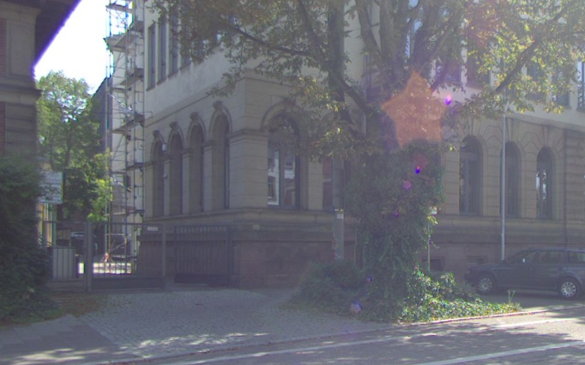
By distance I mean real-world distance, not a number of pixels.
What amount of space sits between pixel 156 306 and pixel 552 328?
27.2 ft

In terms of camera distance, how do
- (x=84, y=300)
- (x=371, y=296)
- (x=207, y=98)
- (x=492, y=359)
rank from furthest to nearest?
(x=207, y=98) > (x=84, y=300) > (x=371, y=296) > (x=492, y=359)

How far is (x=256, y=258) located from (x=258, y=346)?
983 centimetres

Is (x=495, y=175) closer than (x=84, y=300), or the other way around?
(x=84, y=300)

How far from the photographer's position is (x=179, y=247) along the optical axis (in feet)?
76.9

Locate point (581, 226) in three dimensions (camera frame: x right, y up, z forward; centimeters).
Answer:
(1279, -183, 2619)

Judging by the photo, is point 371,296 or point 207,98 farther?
point 207,98

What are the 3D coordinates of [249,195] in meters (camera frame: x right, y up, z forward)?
(-1.23, -0.40, 19.59)

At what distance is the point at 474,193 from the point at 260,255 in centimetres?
935

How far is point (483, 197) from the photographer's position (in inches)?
929

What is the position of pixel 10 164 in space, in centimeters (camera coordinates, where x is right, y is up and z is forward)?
(-487, 25, 1187)

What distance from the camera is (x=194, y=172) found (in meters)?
23.8

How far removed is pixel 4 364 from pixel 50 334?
7.62ft

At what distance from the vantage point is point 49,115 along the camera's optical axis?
204ft

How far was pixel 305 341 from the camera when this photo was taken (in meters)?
10.0

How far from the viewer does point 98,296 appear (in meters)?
15.3

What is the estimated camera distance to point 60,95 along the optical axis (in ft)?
227

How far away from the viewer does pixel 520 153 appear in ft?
81.4

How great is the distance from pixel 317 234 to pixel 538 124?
1143 cm

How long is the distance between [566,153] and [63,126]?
160 feet

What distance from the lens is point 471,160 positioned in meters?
24.2

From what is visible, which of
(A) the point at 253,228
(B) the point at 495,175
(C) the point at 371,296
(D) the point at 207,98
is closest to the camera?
(C) the point at 371,296

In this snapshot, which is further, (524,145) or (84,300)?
(524,145)
